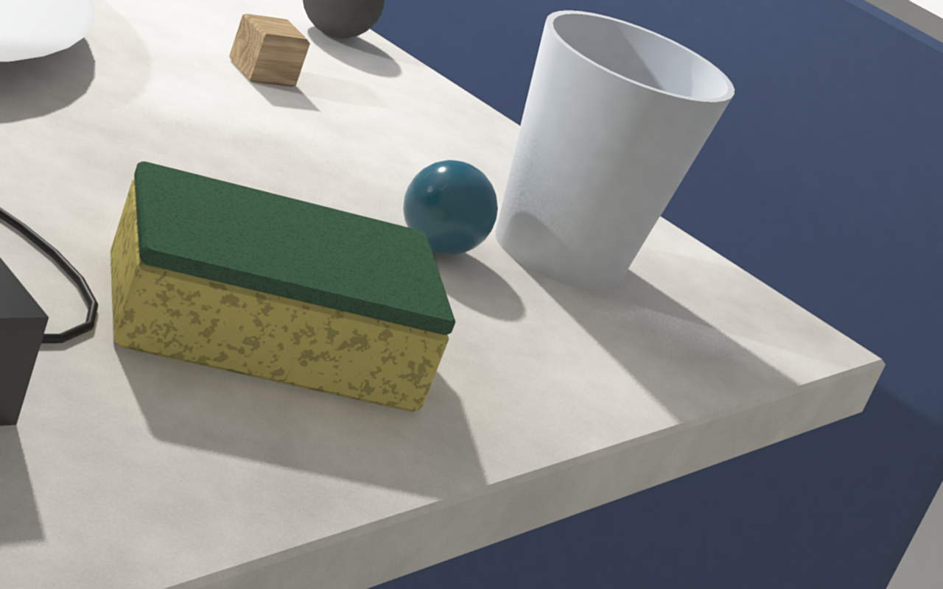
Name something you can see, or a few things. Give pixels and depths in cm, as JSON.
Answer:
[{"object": "block", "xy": [269, 50], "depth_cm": 96.5}, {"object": "ball", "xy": [451, 206], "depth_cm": 84.5}]

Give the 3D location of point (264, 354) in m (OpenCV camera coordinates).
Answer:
(-0.072, 0.021, 0.712)

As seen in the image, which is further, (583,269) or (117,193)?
(583,269)

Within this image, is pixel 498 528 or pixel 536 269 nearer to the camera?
pixel 498 528

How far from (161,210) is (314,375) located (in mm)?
78

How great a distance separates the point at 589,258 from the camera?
2.893 feet

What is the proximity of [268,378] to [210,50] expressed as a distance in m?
0.314

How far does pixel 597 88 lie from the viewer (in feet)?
2.765

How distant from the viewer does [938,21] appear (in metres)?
5.224

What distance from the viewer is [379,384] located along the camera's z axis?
28.58 inches

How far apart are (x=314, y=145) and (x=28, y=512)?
0.359 metres

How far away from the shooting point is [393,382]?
72.6cm

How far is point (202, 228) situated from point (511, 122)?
35.9 cm

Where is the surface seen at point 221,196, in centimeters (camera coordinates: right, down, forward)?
(-9.0, -3.6, 74.5)

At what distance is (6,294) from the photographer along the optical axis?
2.052 feet

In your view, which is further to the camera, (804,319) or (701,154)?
(701,154)

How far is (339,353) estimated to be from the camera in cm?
71.7

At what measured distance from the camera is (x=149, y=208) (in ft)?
2.345
